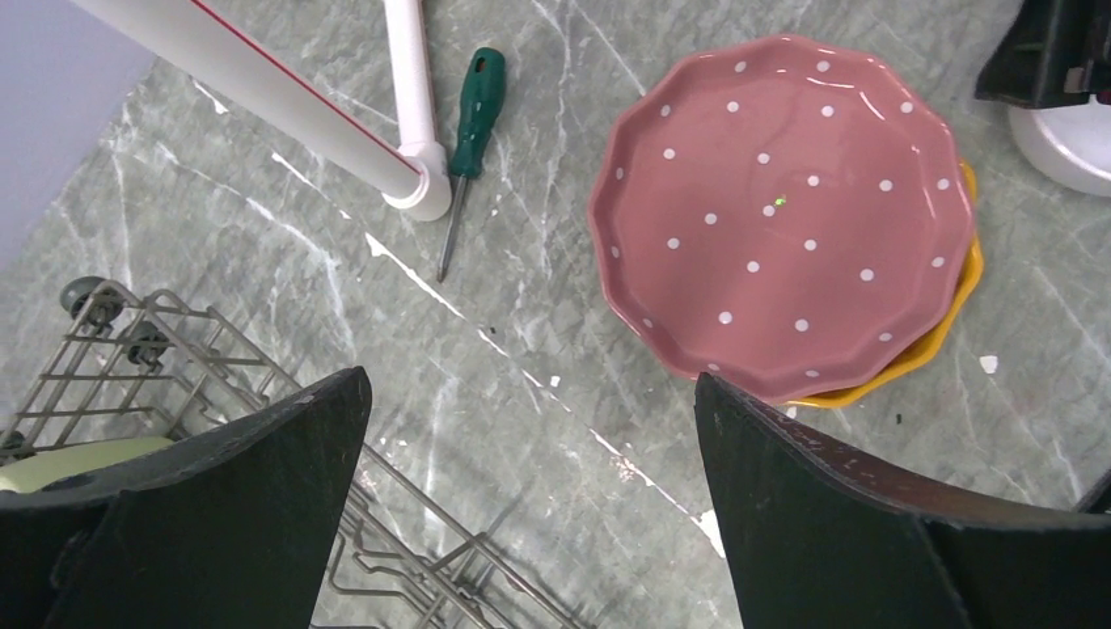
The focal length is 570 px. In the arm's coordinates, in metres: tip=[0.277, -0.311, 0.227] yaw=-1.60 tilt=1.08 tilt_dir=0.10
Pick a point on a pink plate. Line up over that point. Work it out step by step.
Pink plate: pixel (781, 209)
Going straight down, the gripper lands at: (622, 405)
Gap right in the image ≈ 0.093 m
Gap up in the image ≈ 0.107 m
Image right, in the arm's axes = (cos(yaw), sin(yaw)) = (cos(-1.60), sin(-1.60)) = (-0.029, -1.000)
Image up, in the arm's axes = (-sin(yaw), cos(yaw)) = (1.000, -0.029)
Move = gap right × image right + gap up × image up = 0.093 × (-0.029, -1.000) + 0.107 × (1.000, -0.029) = (0.104, -0.096) m
Goal = tip + move = (0.277, -0.311) + (0.104, -0.096) = (0.381, -0.407) m
Distance to move = √(0.104² + (-0.096)²) = 0.142 m
Already lined up (within 0.02 m)? 0.142 ≥ 0.02, so no
